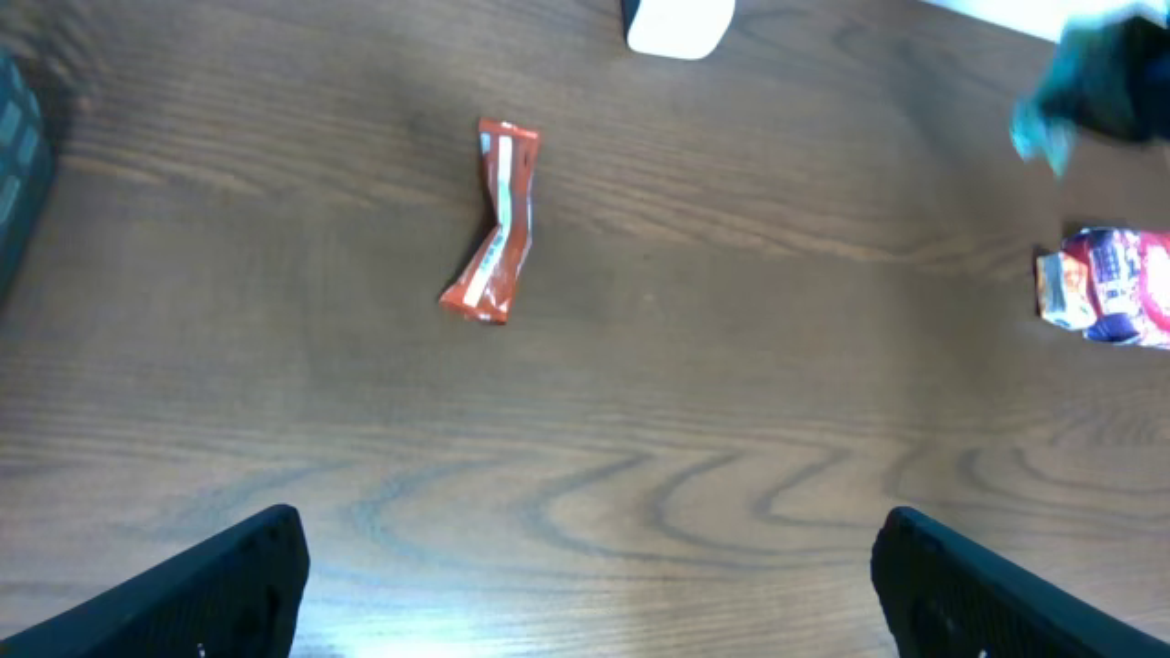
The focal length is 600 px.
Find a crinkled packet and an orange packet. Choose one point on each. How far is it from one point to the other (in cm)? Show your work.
Crinkled packet: at (1103, 280), depth: about 62.5 cm
Orange packet: at (481, 295), depth: about 43.1 cm
Offset across the image: about 62.5 cm
Depth offset = 62.5 - 43.1 = 19.4 cm
Distance = sqrt(offset across the image^2 + depth offset^2) = sqrt(62.5^2 + 19.4^2) = 65.4 cm
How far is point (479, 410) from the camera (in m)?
0.429
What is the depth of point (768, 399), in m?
0.510
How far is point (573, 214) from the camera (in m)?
0.489
